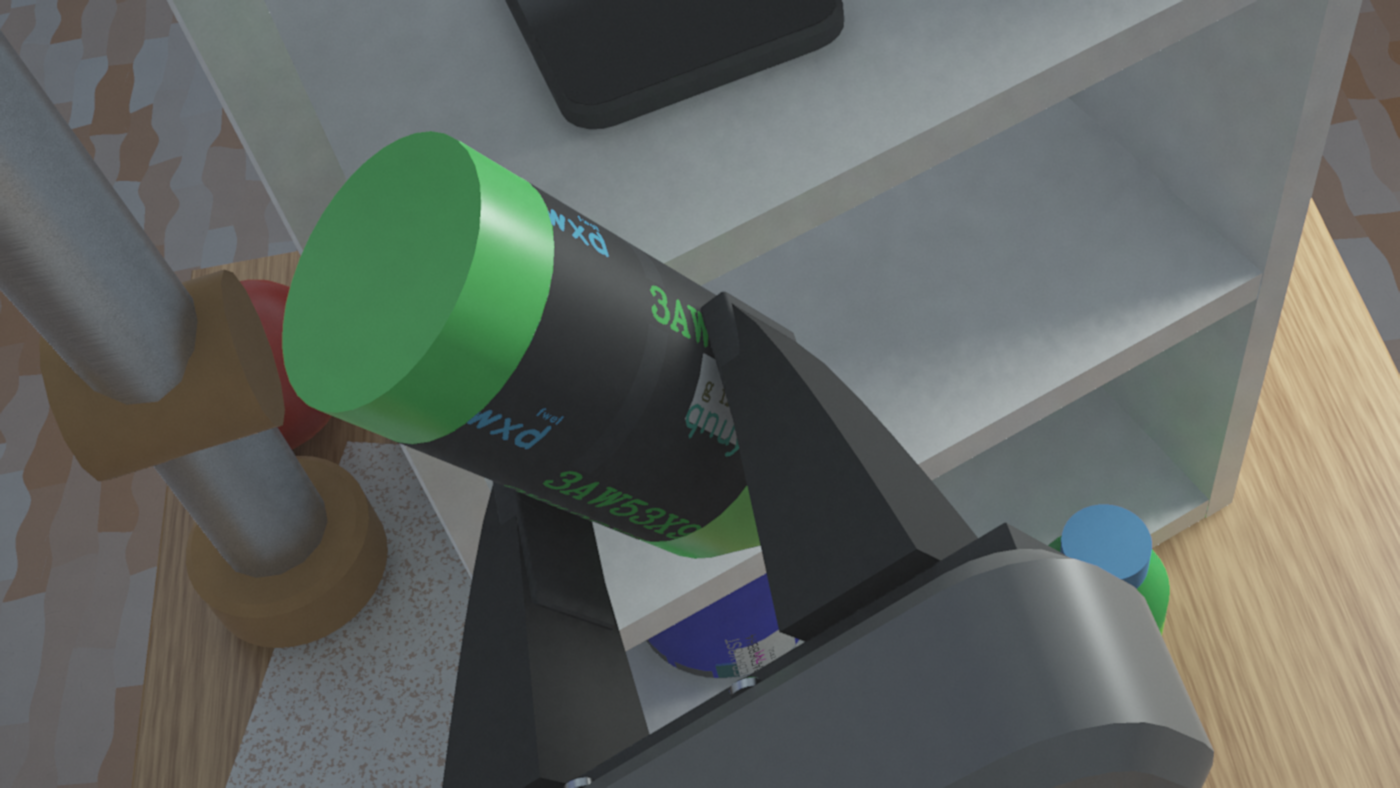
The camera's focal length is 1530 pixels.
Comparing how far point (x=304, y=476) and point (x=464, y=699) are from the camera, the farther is point (x=304, y=476).
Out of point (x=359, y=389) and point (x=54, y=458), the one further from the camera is point (x=54, y=458).
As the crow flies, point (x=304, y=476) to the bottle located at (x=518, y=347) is 17 in.
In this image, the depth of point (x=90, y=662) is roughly 68 in.
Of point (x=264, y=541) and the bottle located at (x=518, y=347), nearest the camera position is the bottle located at (x=518, y=347).
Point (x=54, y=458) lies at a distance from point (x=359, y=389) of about 72 in.
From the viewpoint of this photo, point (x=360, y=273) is 9 in away.
